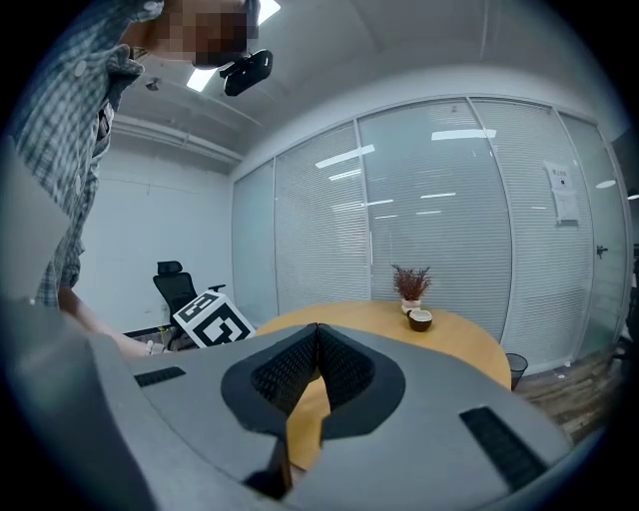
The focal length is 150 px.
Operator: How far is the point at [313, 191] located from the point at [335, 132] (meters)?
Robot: about 0.65 m
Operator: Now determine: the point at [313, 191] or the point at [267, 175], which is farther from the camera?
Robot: the point at [267, 175]
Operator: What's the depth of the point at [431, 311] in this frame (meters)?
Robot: about 0.69 m
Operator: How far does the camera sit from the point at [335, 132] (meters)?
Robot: about 1.25 m
